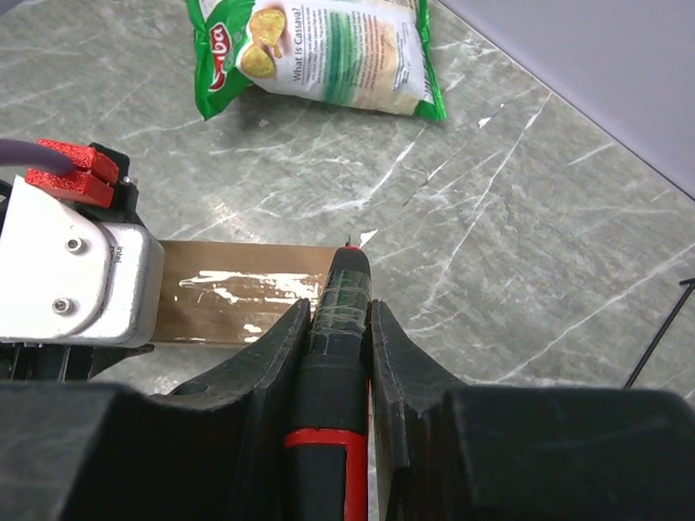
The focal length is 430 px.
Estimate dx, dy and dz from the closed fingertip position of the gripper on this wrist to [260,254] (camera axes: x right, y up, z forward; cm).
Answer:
(-5.2, 2.1, 10.7)

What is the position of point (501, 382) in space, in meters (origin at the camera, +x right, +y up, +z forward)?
(0.144, -0.124, 0.423)

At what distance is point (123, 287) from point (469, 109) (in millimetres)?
451

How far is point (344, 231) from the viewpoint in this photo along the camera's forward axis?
455 mm

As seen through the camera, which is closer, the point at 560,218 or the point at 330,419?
the point at 330,419

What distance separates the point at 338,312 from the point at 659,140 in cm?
50.0

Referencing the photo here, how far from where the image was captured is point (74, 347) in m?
0.182

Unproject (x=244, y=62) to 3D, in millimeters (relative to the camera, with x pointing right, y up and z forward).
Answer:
(-102, 180, 391)

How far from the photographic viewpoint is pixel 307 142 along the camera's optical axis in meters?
0.478

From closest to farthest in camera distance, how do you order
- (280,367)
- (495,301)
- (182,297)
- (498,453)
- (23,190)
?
(498,453)
(280,367)
(23,190)
(182,297)
(495,301)

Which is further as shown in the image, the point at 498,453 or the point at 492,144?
the point at 492,144

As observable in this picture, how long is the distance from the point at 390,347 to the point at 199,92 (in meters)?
0.394

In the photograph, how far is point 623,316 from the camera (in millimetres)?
443

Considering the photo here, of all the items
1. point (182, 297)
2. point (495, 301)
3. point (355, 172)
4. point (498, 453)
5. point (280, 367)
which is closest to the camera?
point (498, 453)

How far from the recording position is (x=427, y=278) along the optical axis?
0.446 meters

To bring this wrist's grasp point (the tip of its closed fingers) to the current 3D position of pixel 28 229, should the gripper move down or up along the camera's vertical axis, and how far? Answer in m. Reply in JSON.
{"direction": "up", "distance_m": 0.028}

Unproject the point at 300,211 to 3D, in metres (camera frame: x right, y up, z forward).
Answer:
(-0.059, 0.050, 0.459)

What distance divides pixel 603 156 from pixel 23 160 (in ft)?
1.763

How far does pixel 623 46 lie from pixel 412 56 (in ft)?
0.693

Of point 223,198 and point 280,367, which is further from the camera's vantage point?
point 223,198

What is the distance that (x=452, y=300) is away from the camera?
0.441 metres

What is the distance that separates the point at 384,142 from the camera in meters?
0.482

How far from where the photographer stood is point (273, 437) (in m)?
0.079

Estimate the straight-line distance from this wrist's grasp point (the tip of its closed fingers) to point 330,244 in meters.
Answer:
0.304

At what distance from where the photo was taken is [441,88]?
501 mm

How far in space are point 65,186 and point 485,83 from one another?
48.5cm

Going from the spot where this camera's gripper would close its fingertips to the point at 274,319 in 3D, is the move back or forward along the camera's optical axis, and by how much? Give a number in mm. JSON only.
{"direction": "forward", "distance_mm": 98}
